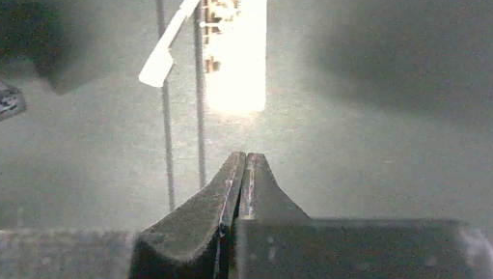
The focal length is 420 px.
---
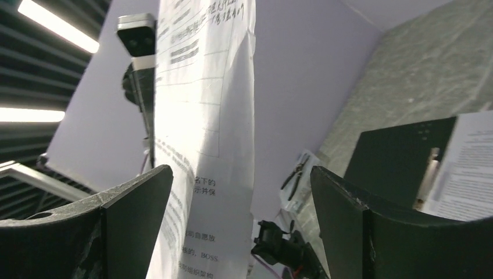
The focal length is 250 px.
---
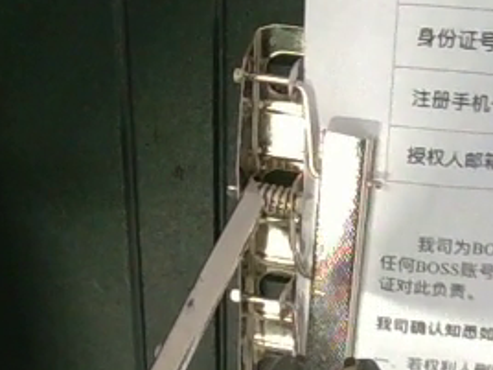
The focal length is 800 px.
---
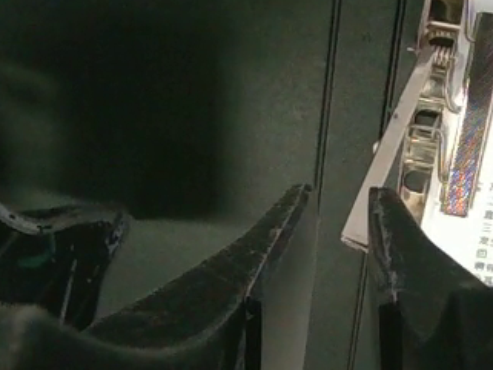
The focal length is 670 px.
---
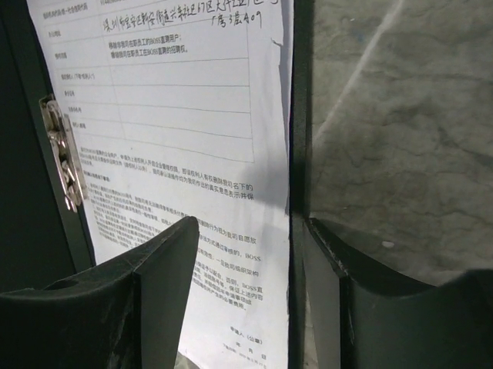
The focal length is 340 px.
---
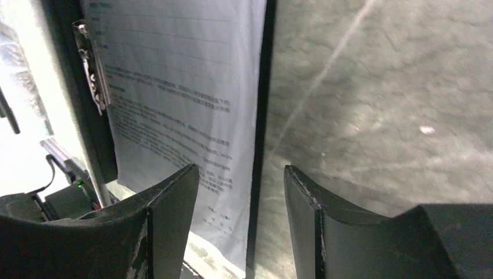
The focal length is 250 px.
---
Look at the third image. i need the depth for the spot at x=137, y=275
Approx. 186 mm.
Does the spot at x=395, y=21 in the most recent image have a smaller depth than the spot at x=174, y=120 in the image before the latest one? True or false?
True.
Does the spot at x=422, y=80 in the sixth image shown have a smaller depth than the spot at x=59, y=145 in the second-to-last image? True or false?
True.
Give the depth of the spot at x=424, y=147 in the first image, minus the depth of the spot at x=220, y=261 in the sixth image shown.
-46 mm.
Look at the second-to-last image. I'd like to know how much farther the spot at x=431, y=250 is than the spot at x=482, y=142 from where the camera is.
Approx. 21 mm.
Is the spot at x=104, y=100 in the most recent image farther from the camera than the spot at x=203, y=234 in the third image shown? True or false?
True.
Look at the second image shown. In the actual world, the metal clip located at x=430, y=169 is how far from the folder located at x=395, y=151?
Approx. 111 mm.
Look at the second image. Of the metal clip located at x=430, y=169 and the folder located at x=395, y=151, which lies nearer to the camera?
The metal clip.
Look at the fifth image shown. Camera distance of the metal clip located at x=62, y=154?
Approx. 282 mm.
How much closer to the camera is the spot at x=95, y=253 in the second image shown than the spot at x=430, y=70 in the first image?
118 mm.
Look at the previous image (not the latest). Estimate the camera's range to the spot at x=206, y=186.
Approx. 184 mm.
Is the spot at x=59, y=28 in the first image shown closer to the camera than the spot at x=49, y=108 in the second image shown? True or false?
True.
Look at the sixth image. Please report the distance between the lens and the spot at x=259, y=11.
Approx. 125 mm.
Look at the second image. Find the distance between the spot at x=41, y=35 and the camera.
Approx. 2327 mm.
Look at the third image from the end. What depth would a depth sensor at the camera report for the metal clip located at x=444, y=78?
Approx. 195 mm.
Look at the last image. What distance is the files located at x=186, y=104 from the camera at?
Approx. 188 mm.
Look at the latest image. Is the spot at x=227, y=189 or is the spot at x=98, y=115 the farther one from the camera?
The spot at x=98, y=115.
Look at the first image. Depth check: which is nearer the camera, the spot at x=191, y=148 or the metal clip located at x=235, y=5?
The metal clip located at x=235, y=5.
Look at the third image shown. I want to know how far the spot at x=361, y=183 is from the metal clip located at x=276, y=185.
Approx. 18 mm.
